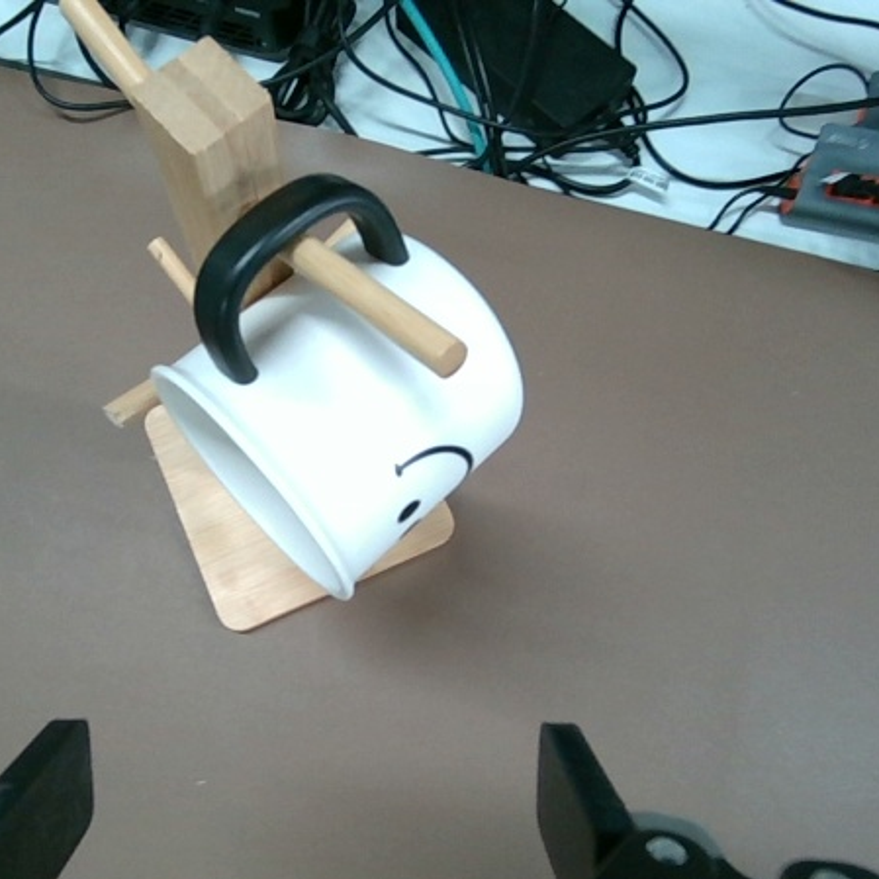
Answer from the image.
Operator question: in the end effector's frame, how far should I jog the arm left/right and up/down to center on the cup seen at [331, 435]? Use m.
Shift 0.002 meters right and 0.070 meters up.
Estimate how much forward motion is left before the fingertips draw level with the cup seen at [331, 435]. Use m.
Roughly 0.050 meters ahead of the tips.
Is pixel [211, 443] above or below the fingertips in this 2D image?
Pixel [211, 443] appears above the fingertips in the 2D image.
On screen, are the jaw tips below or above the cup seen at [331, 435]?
In the image, the jaw tips are below the cup seen at [331, 435].
